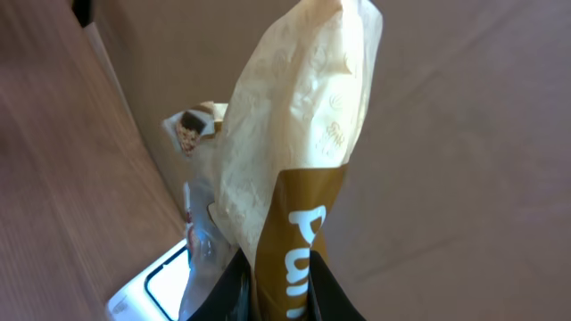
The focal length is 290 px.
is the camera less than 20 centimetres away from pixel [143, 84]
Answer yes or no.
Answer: No
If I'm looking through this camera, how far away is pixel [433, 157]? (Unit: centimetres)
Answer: About 26.4 centimetres.
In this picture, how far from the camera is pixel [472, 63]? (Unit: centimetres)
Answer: Roughly 23.4 centimetres.
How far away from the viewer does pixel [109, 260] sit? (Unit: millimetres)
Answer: Depth: 399 millimetres.
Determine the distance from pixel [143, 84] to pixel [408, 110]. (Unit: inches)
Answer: Somewhere around 19.8 inches.
